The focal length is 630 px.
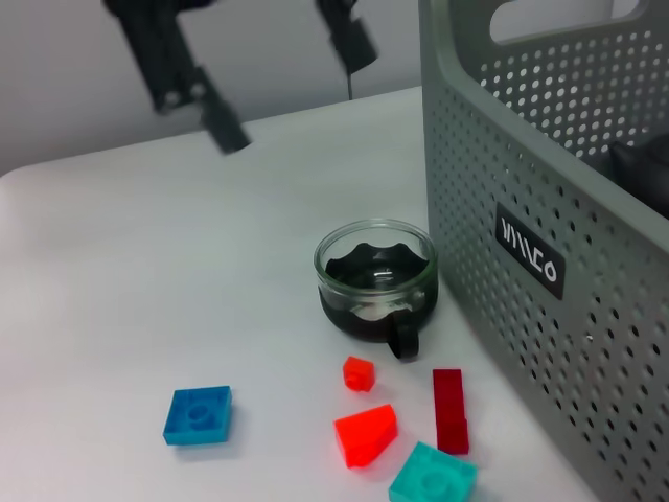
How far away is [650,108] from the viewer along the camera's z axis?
0.468 meters

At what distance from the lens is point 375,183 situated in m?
0.542

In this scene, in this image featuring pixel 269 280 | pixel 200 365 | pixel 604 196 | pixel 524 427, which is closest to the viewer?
pixel 604 196

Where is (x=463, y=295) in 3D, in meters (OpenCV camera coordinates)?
(0.074, 0.024, 0.383)

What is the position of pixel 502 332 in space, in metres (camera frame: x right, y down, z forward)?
(0.085, 0.041, 0.334)

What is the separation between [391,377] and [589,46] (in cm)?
26.0

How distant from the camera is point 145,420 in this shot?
14.12 inches

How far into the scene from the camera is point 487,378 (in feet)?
1.175

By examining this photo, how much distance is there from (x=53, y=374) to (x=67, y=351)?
2.0cm

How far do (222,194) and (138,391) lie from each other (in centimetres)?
22.3

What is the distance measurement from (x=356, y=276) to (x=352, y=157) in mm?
202

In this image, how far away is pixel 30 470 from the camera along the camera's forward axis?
0.340 meters

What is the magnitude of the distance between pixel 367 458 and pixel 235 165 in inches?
13.81

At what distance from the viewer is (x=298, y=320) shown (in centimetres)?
41.2

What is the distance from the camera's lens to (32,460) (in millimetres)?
344

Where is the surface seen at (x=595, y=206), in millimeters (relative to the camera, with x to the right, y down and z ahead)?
(88, -17, 221)

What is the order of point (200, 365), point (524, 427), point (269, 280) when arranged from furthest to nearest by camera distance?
point (269, 280) → point (200, 365) → point (524, 427)

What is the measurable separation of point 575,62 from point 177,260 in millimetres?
317

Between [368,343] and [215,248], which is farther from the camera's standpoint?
[215,248]

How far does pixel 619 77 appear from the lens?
1.473ft

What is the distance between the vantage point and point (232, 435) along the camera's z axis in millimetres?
344

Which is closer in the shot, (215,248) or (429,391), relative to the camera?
(429,391)
